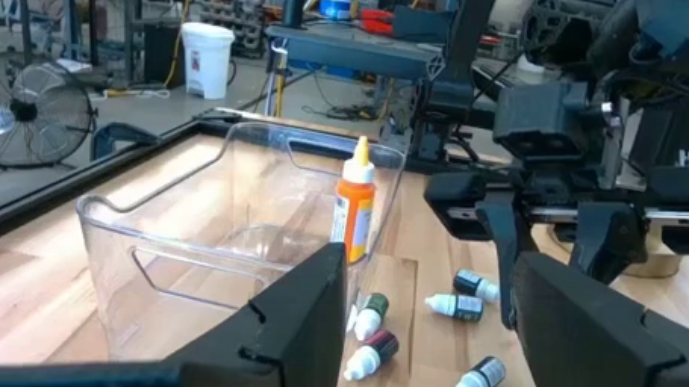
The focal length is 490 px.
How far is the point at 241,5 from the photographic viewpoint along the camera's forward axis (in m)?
2.12

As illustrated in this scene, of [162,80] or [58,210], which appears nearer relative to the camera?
[58,210]

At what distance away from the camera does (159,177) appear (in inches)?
18.32

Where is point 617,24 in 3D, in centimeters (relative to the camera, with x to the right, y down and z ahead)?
(14.3, -8.9, 24.2)

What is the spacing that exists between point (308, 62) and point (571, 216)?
1.935 feet

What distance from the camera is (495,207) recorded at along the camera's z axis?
0.30 m

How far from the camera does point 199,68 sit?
209.2 cm

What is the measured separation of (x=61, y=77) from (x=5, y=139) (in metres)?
0.27

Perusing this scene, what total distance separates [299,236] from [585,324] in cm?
32.9

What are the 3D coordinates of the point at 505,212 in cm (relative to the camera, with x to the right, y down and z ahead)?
(9.8, 1.2, 29.1)

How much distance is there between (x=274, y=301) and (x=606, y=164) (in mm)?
245

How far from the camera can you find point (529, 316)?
0.305ft

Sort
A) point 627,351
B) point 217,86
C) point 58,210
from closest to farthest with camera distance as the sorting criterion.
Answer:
point 627,351
point 58,210
point 217,86

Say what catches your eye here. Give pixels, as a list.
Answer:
- upright orange-capped bottle [353, 198]

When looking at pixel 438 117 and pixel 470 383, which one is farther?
pixel 438 117

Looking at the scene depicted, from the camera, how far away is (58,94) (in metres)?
1.55

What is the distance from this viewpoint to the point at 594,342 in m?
0.07

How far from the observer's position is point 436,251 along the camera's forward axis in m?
0.41
